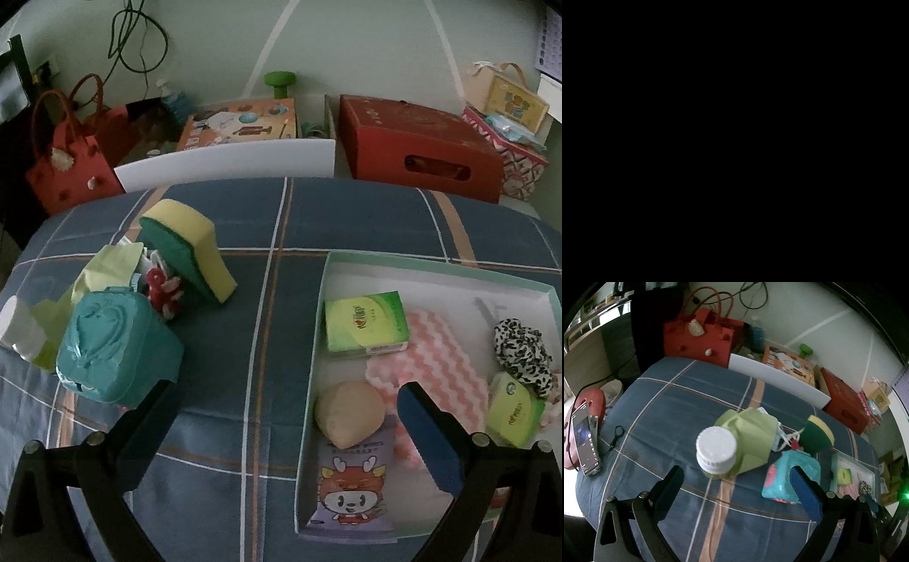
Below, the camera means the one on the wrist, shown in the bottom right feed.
Q1. How wide must the gripper open to fit around the white ribbed cap at pixel (716, 450)?
A1. Roughly 48 millimeters

Q2. What depth would a depth sensor at the camera report for the white ribbed cap at pixel (716, 450)?
A2. Roughly 156 millimeters

